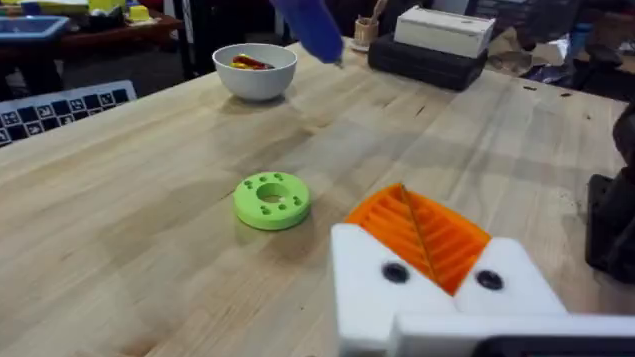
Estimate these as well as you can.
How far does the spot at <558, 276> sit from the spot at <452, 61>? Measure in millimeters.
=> My estimate is 514mm.
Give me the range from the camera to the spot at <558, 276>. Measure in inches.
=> The depth is 14.8in.
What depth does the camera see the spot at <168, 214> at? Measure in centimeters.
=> The spot at <168, 214> sits about 41.3cm away.
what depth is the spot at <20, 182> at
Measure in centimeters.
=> It's about 44.3cm away.
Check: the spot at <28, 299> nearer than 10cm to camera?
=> no
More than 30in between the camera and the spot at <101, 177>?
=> no
